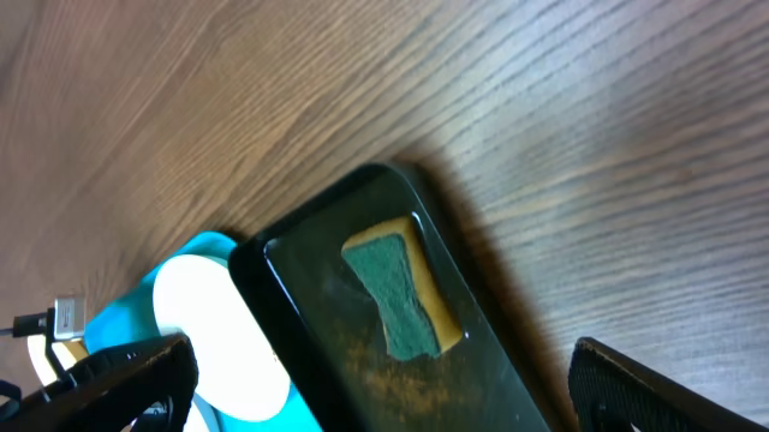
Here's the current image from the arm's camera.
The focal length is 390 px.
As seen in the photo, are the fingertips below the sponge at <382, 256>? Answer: yes
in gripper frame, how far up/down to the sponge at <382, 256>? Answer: down 2.4 inches
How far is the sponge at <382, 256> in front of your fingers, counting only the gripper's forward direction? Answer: 5.9 inches
